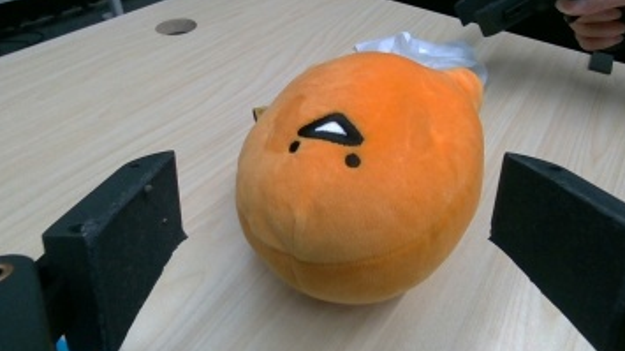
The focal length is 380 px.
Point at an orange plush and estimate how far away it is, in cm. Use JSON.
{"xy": [361, 175], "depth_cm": 14.9}
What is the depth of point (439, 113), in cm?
17.8
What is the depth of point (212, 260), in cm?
22.8
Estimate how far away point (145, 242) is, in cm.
7.8
